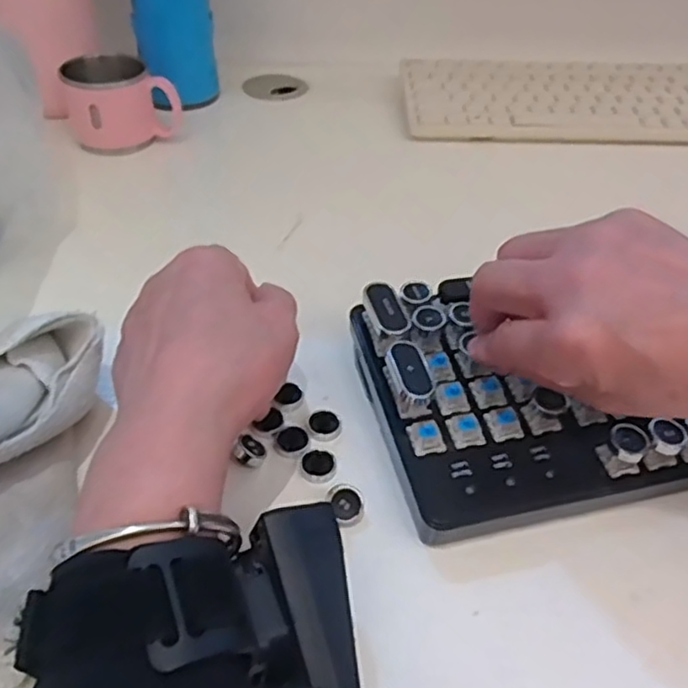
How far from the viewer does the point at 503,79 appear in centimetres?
61.1

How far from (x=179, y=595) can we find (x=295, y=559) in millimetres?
53

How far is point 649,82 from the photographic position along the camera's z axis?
0.617 m

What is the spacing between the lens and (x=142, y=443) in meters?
0.215

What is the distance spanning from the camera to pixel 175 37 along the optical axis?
583 mm

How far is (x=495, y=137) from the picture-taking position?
559 mm

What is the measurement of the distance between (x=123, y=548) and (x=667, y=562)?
226 mm

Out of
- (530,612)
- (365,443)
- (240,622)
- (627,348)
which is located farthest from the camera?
(365,443)

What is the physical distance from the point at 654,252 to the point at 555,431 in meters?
0.096

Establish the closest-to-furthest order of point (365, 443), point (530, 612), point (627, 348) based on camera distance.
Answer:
point (627, 348) → point (530, 612) → point (365, 443)

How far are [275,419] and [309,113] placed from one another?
1.254 feet

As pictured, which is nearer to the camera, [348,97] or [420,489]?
[420,489]

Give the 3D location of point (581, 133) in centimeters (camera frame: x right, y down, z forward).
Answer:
(20.2, -17.9, 56.4)

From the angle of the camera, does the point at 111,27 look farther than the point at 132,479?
Yes

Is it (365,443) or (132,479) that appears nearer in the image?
(132,479)

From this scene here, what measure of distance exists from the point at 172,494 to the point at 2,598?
8.2cm

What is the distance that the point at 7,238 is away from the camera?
427 millimetres

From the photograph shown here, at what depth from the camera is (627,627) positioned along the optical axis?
26.5cm

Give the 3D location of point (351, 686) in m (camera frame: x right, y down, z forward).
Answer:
(0.003, 0.109, 0.211)

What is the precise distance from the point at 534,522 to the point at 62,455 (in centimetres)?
21.3

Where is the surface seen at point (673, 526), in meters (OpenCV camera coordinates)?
(0.148, 0.082, 0.299)

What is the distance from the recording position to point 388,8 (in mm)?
704

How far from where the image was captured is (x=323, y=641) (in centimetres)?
21.5
